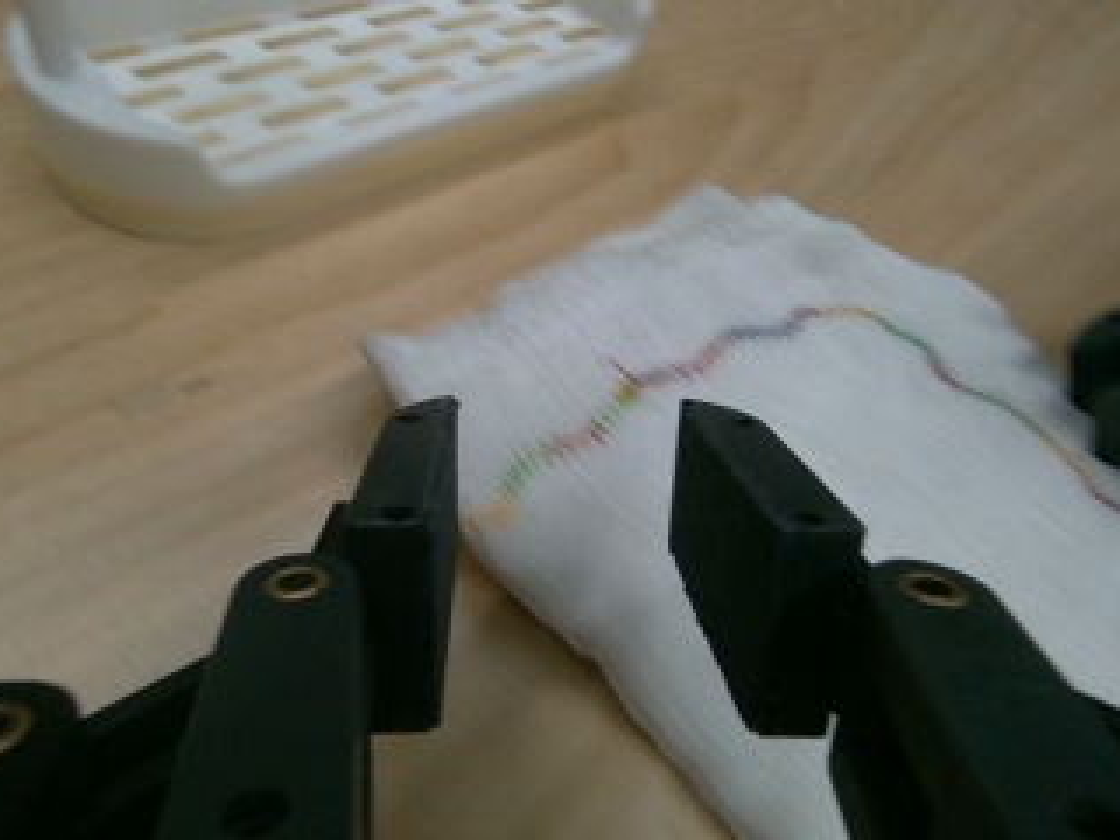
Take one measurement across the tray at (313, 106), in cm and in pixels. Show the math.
True size ≈ 12.4 cm
Edges: (36, 119), (561, 119)
Size in the image = 561 − 36 = 525 px
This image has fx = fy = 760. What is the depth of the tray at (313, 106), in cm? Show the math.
Depth = focal length × true size ÷ size in the image = 760 × 12.4 ÷ 525 = 18.0 cm
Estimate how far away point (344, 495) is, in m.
0.128
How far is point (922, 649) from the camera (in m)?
0.057
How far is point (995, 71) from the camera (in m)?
0.286
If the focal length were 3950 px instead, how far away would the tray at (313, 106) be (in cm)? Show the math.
Depth = focal length × true size ÷ size in the image = 3950 × 12.4 ÷ 525 = 93.3 cm
